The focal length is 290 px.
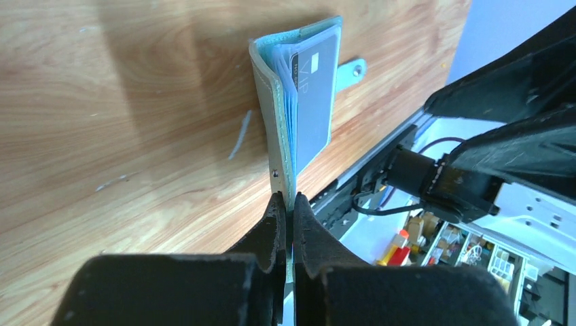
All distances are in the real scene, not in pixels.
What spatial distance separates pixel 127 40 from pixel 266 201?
154 millimetres

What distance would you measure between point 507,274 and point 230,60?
5489mm

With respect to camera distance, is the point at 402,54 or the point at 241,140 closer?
the point at 241,140

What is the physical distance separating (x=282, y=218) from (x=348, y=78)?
189mm

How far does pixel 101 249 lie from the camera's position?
0.464ft

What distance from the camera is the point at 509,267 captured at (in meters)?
4.325

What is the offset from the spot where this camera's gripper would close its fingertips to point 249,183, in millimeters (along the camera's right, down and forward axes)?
(-30, -5, 64)

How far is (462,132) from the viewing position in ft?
2.192

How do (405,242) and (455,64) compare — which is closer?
(455,64)

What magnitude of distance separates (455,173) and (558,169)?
0.262m

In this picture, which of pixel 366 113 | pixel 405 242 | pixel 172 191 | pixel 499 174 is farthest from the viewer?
pixel 405 242

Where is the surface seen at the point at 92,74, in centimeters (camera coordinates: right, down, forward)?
(-7.6, -3.5, 11.0)

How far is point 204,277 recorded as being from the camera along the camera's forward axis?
0.033m

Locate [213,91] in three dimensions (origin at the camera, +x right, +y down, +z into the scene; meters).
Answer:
(-0.043, -0.040, 0.157)

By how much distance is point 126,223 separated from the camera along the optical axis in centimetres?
14.6

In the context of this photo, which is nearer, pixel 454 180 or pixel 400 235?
pixel 454 180

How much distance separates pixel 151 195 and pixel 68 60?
7.3 centimetres

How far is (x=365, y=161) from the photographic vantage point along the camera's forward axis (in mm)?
396

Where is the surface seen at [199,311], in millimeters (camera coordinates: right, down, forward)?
(-10, 15, 31)

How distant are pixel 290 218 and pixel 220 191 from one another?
91 millimetres

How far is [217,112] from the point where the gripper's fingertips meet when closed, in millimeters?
64

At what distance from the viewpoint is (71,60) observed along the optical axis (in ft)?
0.339

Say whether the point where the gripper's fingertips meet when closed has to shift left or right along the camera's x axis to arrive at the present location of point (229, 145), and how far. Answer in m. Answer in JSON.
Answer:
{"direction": "left", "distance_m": 0.038}

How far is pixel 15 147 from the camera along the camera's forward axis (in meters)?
0.101

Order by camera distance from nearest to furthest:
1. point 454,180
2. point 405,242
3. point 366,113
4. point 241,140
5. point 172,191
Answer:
point 172,191 → point 241,140 → point 366,113 → point 454,180 → point 405,242

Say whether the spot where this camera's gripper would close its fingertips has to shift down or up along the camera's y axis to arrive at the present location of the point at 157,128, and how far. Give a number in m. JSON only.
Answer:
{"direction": "up", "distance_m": 0.035}

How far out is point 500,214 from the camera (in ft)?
1.170
